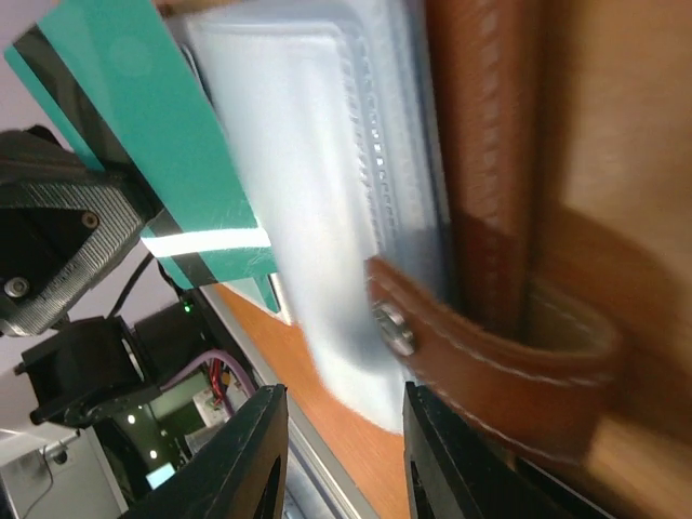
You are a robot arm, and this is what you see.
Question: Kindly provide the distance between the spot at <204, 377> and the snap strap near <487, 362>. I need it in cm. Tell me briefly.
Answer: The distance separating the spot at <204, 377> and the snap strap near <487, 362> is roughly 39.6 cm.

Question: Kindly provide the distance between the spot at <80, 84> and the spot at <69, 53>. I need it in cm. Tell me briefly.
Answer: The distance separating the spot at <80, 84> and the spot at <69, 53> is roughly 0.8 cm.

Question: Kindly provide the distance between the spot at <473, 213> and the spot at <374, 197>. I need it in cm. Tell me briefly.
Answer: The distance separating the spot at <473, 213> and the spot at <374, 197> is roughly 1.5 cm.

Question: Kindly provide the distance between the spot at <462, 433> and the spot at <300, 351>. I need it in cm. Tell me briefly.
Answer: The distance separating the spot at <462, 433> and the spot at <300, 351> is roughly 13.7 cm.

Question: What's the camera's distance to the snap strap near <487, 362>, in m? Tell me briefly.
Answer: Measured from the camera, the snap strap near <487, 362> is 0.057 m away.

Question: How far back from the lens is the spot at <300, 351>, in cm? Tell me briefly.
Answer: Looking through the camera, the spot at <300, 351> is about 20.0 cm away.

